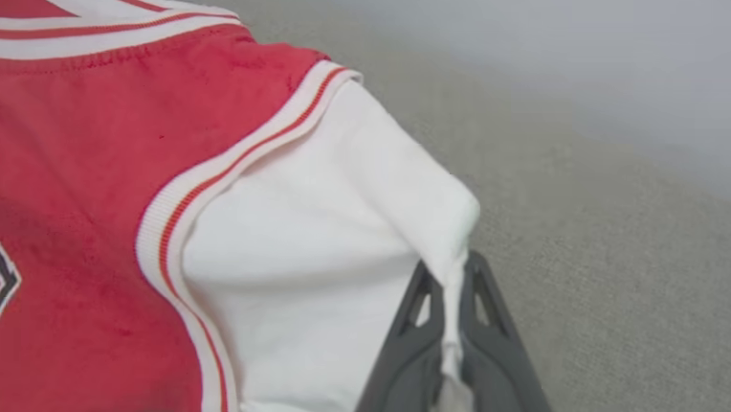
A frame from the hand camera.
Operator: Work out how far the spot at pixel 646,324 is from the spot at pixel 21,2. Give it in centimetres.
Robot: roughly 34.9 cm
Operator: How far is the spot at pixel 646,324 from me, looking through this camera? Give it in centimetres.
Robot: About 24.4 cm.
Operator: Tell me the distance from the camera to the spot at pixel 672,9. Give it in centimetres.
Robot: Maybe 38.9 cm.
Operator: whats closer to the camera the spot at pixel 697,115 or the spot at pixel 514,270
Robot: The spot at pixel 514,270, I think.
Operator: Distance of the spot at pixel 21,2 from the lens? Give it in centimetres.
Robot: About 23.2 cm from the camera.
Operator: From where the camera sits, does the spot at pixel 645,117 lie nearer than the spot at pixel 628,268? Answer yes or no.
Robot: No.
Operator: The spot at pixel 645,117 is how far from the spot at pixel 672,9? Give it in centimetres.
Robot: Roughly 11.9 cm.
